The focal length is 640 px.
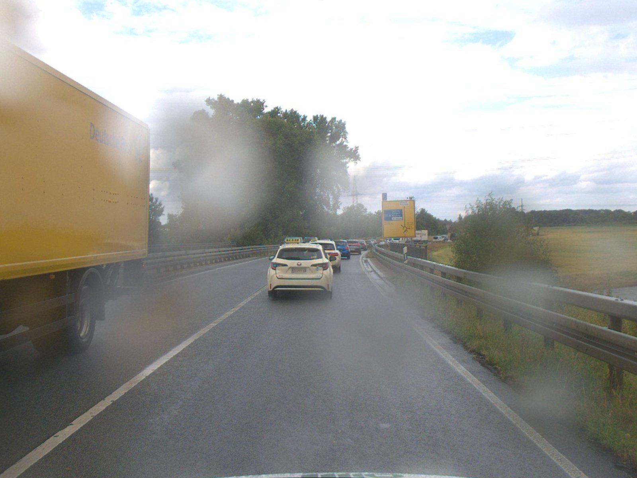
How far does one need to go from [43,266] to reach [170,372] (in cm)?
184

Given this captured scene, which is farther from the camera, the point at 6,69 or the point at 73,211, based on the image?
the point at 73,211

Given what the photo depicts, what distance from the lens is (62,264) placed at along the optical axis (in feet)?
24.4

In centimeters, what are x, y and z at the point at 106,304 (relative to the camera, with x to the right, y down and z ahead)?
(-318, 93, 968)

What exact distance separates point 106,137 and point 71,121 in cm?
125

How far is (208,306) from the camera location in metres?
15.4

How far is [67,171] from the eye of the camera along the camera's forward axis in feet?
25.3

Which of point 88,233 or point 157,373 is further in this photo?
point 88,233

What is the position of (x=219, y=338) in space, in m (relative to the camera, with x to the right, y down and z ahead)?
(-1.52, 1.45, 9.85)

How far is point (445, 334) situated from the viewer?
1115 centimetres

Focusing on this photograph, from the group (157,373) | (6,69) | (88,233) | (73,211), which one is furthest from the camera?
(88,233)

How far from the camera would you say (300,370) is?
7.68 meters

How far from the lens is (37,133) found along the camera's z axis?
6805mm

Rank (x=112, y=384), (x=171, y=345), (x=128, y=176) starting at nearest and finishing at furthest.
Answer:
(x=112, y=384) → (x=171, y=345) → (x=128, y=176)

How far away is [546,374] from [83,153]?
6.06 meters

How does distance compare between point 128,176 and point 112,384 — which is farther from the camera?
point 128,176

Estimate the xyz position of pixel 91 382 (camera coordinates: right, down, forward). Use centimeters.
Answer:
(-239, 144, 679)

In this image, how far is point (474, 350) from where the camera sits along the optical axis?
925cm

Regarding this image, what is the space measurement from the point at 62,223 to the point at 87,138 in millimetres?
1299

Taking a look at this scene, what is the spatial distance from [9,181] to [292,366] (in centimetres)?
375

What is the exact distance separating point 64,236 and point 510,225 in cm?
1577

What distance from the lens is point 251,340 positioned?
10.1m

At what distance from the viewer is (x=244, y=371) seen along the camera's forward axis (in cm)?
757
